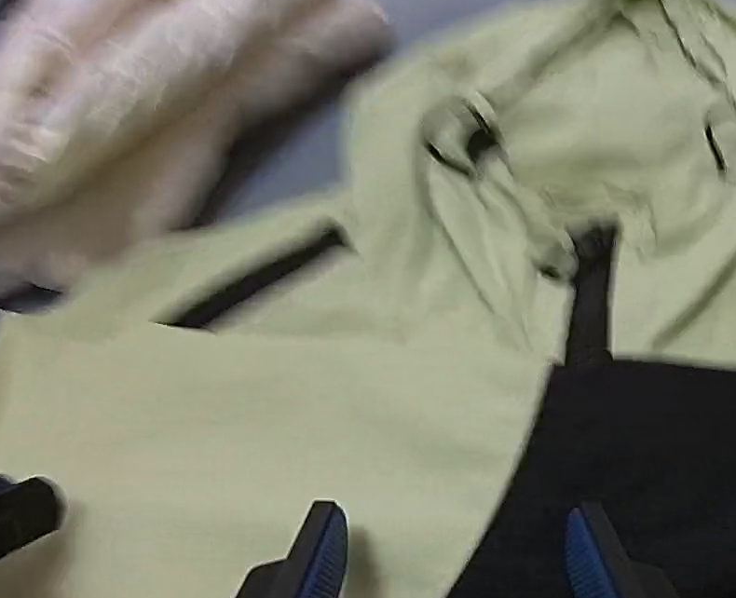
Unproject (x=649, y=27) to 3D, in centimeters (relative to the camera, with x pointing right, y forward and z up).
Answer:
(16.5, 29.5, 17.5)

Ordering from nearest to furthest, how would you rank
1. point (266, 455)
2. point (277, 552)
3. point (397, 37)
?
point (277, 552) < point (266, 455) < point (397, 37)

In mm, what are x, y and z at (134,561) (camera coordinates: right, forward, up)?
(-73, 148, -75)

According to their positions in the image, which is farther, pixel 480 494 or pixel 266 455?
pixel 266 455

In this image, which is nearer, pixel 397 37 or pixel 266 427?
pixel 266 427

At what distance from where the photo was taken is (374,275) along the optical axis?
0.190m

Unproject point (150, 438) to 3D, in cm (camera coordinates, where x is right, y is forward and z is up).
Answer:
(-7.4, 17.8, -4.4)

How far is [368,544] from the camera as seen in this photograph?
13.1cm

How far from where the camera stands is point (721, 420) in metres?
0.115

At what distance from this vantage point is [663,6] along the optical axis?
29.9cm

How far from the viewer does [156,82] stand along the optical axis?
0.236m

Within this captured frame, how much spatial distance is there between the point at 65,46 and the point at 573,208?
251 millimetres

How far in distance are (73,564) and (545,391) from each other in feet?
0.509

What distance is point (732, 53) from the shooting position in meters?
0.240

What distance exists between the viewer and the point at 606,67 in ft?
0.810

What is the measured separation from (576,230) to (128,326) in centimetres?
17.8

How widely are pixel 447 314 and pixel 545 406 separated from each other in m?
0.048

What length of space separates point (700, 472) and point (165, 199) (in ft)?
0.800

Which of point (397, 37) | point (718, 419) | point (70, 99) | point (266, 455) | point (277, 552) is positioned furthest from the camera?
point (397, 37)

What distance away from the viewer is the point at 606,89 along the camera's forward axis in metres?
0.231

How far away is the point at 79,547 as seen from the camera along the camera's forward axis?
0.156 meters

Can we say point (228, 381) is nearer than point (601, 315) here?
No

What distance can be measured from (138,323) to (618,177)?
19.6 cm
